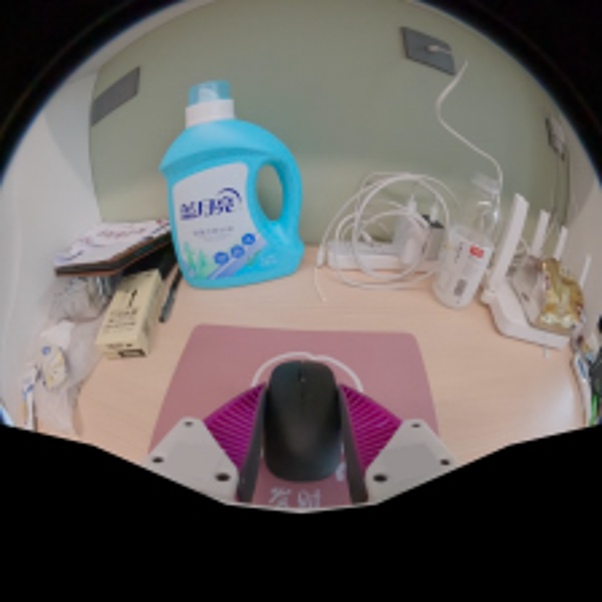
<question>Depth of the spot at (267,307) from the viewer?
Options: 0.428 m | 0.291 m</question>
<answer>0.291 m</answer>
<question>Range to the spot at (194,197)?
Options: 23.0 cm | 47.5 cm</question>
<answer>23.0 cm</answer>
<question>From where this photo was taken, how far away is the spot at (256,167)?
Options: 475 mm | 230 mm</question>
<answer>230 mm</answer>
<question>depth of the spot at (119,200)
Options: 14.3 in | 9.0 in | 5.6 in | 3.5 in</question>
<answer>14.3 in</answer>
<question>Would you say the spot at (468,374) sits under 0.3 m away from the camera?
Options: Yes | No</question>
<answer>Yes</answer>
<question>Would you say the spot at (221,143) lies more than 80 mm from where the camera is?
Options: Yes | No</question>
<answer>Yes</answer>
